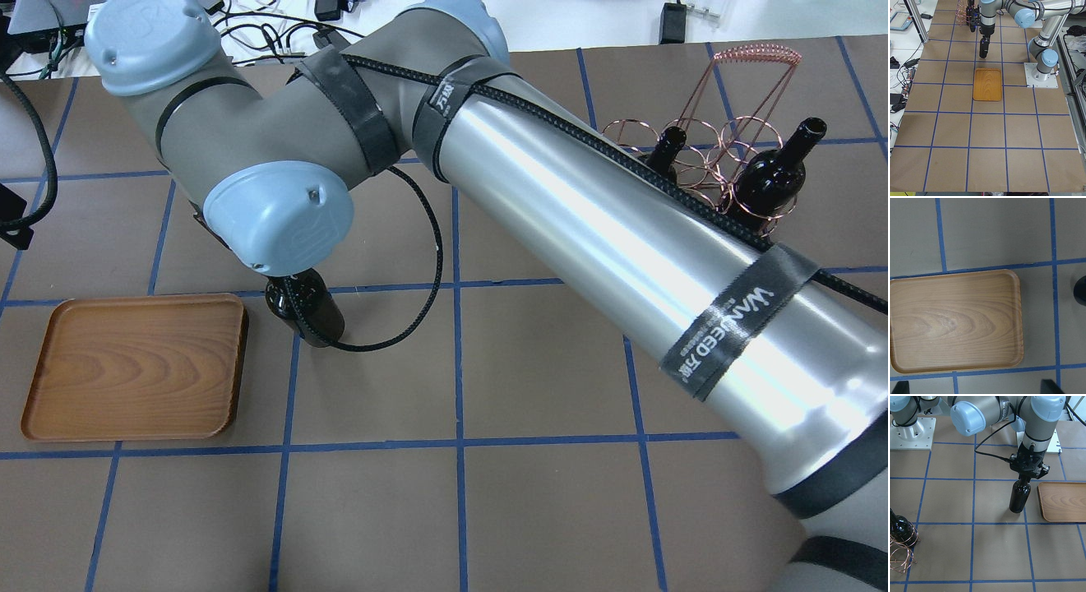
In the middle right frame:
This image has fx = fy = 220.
- Relative to the TCP, is the tray located at (953, 322) off to the right?
- No
- Along the gripper's forward direction, how far do the fingertips have left to the tray located at (953, 322)?
- About 13.3 in
